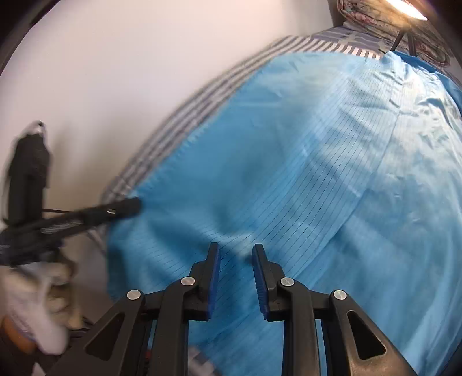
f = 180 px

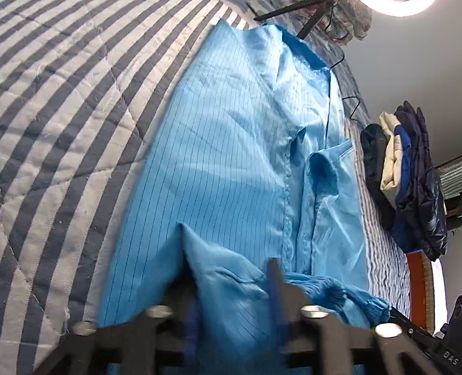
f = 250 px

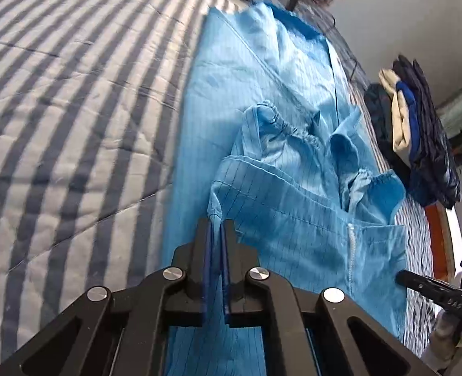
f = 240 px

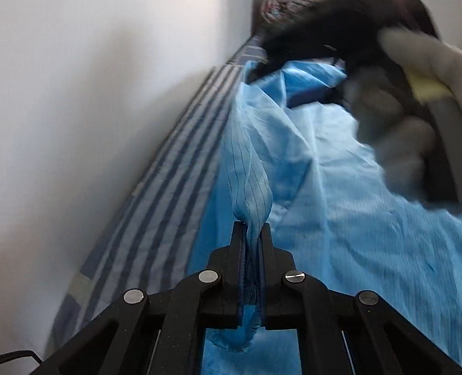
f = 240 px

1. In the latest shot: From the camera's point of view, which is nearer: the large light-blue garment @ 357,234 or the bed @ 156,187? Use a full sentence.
Comparing the large light-blue garment @ 357,234 and the bed @ 156,187, the smaller distance from the camera belongs to the large light-blue garment.
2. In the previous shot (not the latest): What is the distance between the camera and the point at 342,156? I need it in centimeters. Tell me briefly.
The depth of the point at 342,156 is 26.7 centimetres.
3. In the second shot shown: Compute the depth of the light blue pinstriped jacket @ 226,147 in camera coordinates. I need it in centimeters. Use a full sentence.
Along the camera's viewing axis, the light blue pinstriped jacket @ 226,147 is 20.3 centimetres out.
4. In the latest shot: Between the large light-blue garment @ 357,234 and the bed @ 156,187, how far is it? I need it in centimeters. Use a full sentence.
A string stretched from the bed @ 156,187 to the large light-blue garment @ 357,234 would measure 27.1 centimetres.
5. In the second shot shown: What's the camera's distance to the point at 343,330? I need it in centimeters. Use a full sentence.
Seen from the camera, the point at 343,330 lies at a depth of 6.4 centimetres.
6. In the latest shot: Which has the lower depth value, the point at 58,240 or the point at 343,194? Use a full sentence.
Between the point at 58,240 and the point at 343,194, the lens is nearest to the point at 58,240.
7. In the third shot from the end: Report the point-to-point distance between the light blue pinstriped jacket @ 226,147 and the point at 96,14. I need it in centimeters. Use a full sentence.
Measured point to point, the light blue pinstriped jacket @ 226,147 and the point at 96,14 are 18.8 centimetres apart.
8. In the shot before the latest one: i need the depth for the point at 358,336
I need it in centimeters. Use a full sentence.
The point at 358,336 lies at roughly 5.6 centimetres from the camera.
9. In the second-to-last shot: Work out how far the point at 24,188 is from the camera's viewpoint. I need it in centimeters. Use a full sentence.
The point at 24,188 lies at roughly 9.5 centimetres from the camera.
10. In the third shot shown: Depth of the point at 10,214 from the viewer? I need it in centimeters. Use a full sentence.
The picture puts the point at 10,214 at a depth of 8.6 centimetres.
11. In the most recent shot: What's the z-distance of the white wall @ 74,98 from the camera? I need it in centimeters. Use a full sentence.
The distance from the camera to the white wall @ 74,98 comes out to 19.1 centimetres.
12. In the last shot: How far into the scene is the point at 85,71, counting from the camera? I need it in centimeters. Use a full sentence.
Relative to the camera, the point at 85,71 sits at a depth of 19.5 centimetres.
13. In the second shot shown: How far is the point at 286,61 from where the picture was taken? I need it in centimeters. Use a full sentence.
Along the camera's viewing axis, the point at 286,61 is 36.1 centimetres out.
